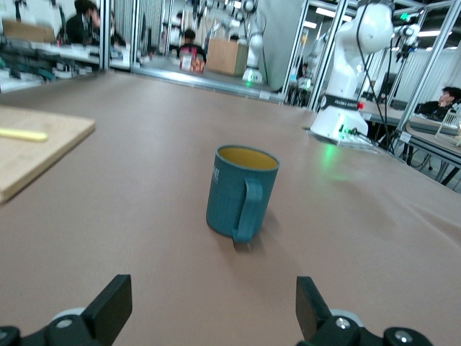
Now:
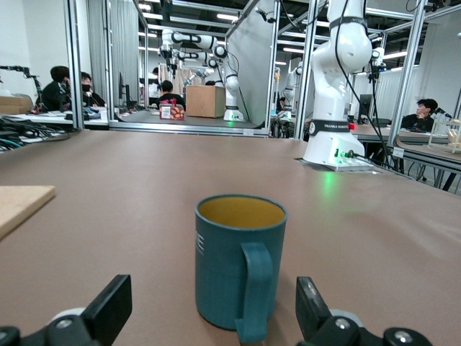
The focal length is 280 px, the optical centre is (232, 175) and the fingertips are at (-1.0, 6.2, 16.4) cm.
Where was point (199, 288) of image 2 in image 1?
[211, 207]
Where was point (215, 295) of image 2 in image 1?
[221, 212]
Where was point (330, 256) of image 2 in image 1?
[311, 208]
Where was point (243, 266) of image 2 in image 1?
[243, 193]
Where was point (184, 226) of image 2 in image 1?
[201, 169]
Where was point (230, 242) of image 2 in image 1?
[237, 176]
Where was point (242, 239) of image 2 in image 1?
[245, 175]
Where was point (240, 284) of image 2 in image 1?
[240, 205]
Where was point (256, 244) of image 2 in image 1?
[254, 179]
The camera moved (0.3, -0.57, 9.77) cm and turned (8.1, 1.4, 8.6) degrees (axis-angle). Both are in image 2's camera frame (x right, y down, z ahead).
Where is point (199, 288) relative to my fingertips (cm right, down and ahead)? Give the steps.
Match in image 1: (211, 207)
Lens distortion: small
Corrected for the turn = (211, 207) rotated by (-8.1, -1.4, -8.6) degrees = (212, 251)
Disparity in y = 251 - 288 = -37 px
Pixels from centre = 251 - 175 = 76 px
Depth = (focal length * move down - pixels from centre * move ahead) / disparity = (280 * (-0.57) - 76 * 9.77) / (-37) = (-159.6 - 742.52) / (-37) = -902.12 / (-37) = 24.4 cm
Right of the camera = (x - centre x) * depth / focal length = (199 - 232) * 24.4 / 280 = -2.9 cm
Down from the camera = (y - centre y) * depth / focal length = (288 - 175) * 24.4 / 280 = 9.8 cm
From the fingertips = (right, down, depth) - fingertips = (-2.9, 9.8, 24.4) - (-1.0, 6.2, 16.4) = (-1.9, 3.6, 8.0) cm
If I closed now, would that point be between the fingertips? no
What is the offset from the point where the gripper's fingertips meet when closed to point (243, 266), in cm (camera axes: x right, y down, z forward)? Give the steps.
Match in image 1: (243, 193)
Lens distortion: small
Corrected for the turn = (243, 193) rotated by (-8.1, -1.4, -8.6) degrees = (242, 232)
Disparity in y = 232 - 266 = -34 px
Pixels from centre = 232 - 175 = 57 px
Depth = (focal length * move down - pixels from centre * move ahead) / disparity = (280 * (-0.57) - 57 * 9.77) / (-34) = (-159.6 - 556.89) / (-34) = -716.49 / (-34) = 21.1 cm
Right of the camera = (x - centre x) * depth / focal length = (243 - 232) * 21.1 / 280 = 0.8 cm
Down from the camera = (y - centre y) * depth / focal length = (266 - 175) * 21.1 / 280 = 6.9 cm
From the fingertips = (right, down, depth) - fingertips = (0.8, 6.9, 21.1) - (-1.0, 6.2, 16.4) = (1.8, 0.7, 4.7) cm
If I closed now, would that point be between the fingertips? no
